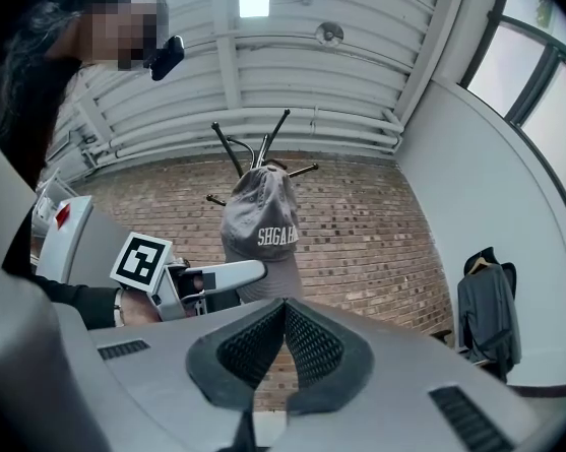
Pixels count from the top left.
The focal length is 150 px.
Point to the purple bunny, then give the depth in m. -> Not in frame.
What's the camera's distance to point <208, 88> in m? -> 1.14 m.
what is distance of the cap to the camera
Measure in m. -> 0.22 m.
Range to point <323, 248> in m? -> 1.07 m.
